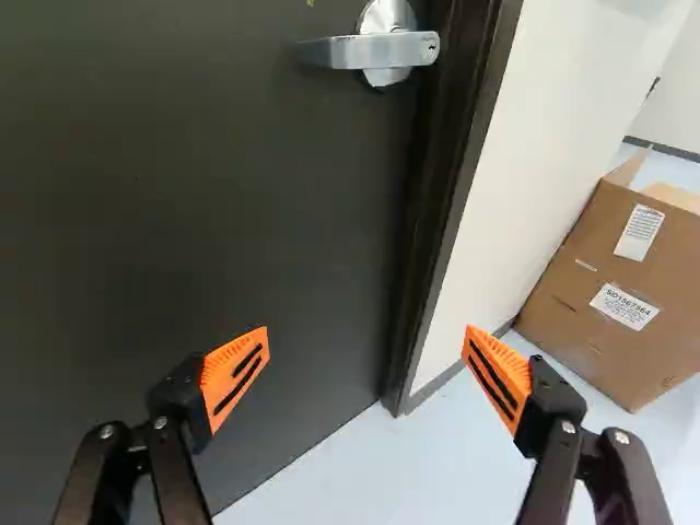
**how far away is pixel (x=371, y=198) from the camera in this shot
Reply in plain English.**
Maybe 40.9 cm.

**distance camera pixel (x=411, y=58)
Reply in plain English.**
It's roughly 25.3 cm from the lens.

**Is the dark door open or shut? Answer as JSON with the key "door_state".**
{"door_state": "shut"}

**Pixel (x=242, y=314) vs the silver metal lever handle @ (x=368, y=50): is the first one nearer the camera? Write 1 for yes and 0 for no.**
0

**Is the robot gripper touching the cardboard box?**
No, it isn't.

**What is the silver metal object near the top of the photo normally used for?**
It is normally used to open a door.

